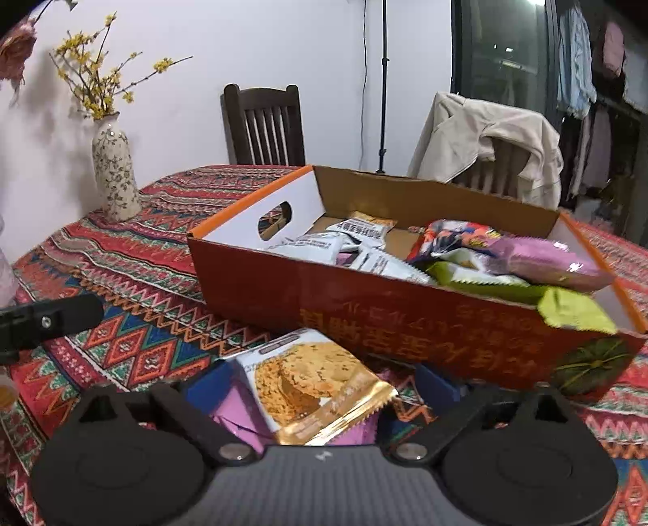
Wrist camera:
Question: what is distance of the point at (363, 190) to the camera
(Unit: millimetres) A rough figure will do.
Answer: 361 mm

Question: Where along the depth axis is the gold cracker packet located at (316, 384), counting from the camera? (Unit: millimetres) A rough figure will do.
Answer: 127 mm

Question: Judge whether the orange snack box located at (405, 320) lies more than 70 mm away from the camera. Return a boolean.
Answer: true

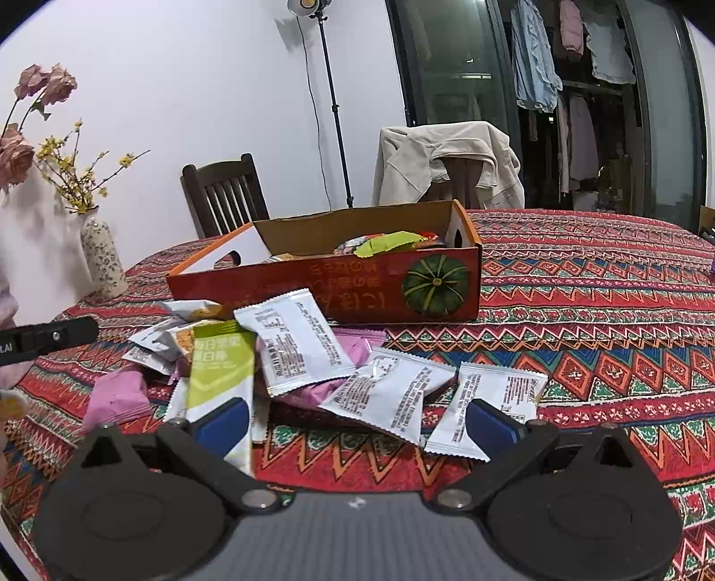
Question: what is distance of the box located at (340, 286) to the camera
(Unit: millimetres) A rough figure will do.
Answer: 294 mm

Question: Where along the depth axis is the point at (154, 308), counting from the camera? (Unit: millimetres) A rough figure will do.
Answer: 448 mm

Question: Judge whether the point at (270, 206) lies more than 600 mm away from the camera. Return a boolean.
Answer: true

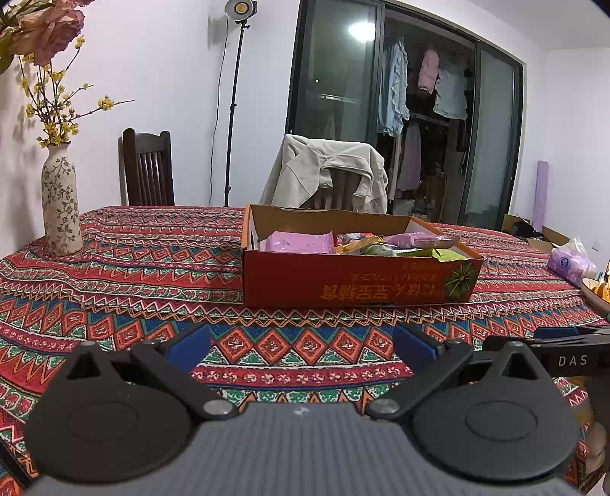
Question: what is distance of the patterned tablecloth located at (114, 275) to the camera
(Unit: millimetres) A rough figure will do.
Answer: 341 mm

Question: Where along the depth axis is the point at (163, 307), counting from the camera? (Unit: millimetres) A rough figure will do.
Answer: 293 mm

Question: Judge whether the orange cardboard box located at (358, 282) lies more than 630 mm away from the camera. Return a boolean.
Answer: false

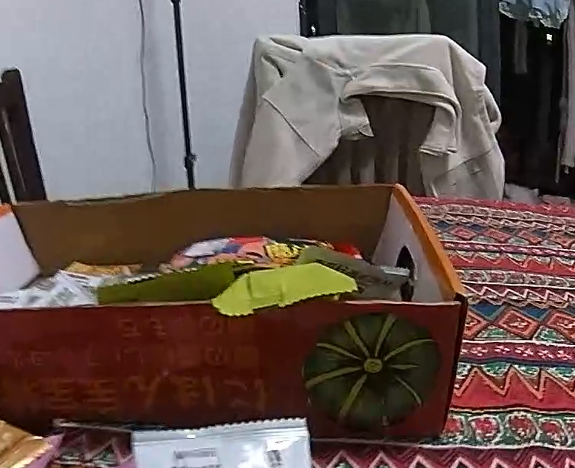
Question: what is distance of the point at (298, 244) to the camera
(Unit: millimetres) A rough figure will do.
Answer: 436 mm

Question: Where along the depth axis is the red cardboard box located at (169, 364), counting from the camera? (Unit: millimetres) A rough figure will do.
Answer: 242 mm

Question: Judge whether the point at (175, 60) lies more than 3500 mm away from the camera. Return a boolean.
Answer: false

